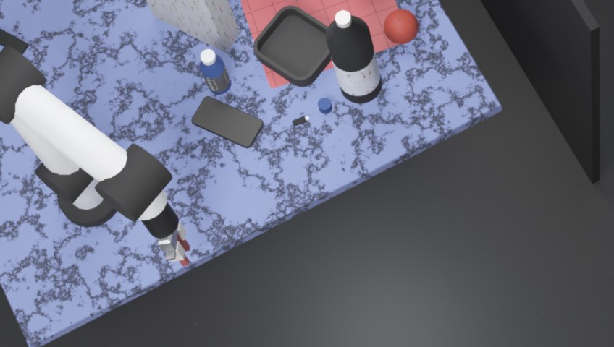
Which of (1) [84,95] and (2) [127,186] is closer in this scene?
(2) [127,186]

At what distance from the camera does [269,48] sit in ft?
13.432

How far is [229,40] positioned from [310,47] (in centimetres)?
17.0

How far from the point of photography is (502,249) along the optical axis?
4.564 meters

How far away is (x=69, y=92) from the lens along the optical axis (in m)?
4.125

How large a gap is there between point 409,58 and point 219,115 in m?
0.413

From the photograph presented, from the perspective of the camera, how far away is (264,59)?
4.050 metres

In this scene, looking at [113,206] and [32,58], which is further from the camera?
[32,58]

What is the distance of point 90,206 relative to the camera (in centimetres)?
396.8

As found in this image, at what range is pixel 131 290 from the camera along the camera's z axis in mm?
3937

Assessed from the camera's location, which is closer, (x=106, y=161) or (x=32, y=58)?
(x=106, y=161)

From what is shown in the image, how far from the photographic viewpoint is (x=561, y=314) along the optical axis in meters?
4.485

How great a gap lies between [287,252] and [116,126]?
2.358 ft

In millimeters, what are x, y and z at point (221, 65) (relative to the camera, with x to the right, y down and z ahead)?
(-174, -222, 3987)

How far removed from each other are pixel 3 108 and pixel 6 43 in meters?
0.673

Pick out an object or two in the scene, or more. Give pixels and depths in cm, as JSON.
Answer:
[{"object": "bottle", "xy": [214, 72], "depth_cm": 398.2}]

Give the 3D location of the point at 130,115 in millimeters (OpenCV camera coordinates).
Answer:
(-370, -122, 4085)

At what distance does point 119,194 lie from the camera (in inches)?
139.40
